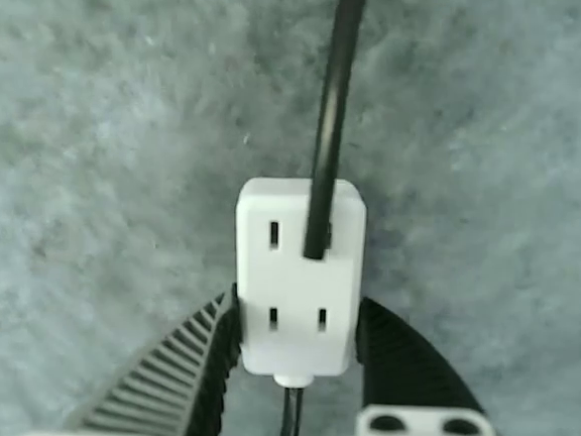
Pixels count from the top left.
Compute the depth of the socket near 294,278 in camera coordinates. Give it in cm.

10.6 centimetres

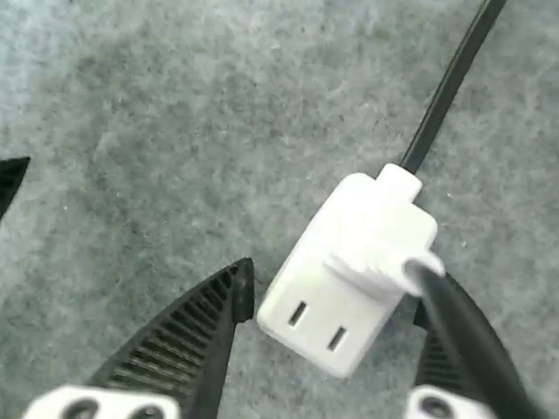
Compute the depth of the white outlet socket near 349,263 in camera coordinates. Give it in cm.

11.4 centimetres

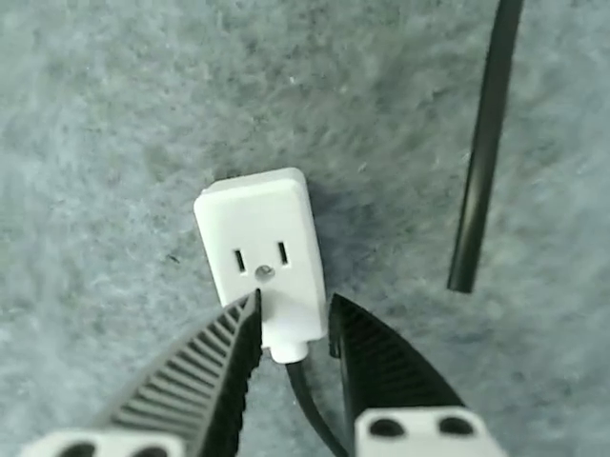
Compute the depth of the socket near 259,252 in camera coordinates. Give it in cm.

11.0 centimetres

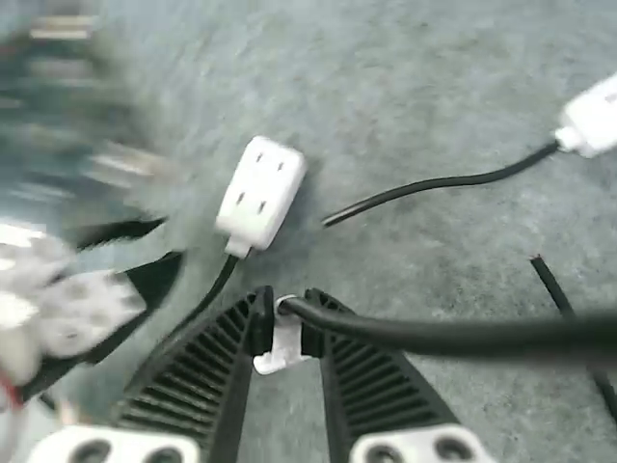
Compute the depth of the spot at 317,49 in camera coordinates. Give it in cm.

28.1 centimetres

